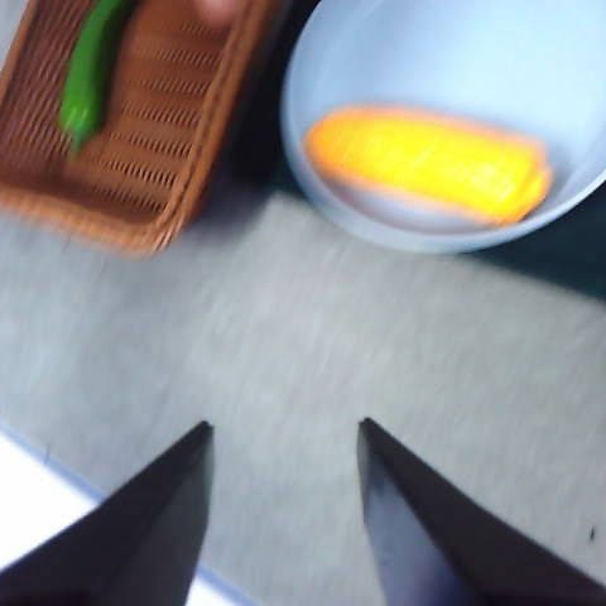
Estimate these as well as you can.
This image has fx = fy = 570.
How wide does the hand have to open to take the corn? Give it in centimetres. ~4.7 cm.
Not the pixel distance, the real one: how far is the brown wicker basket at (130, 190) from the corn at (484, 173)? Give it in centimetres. ~25.1 cm.
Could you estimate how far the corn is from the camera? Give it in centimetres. ~28.6 cm.
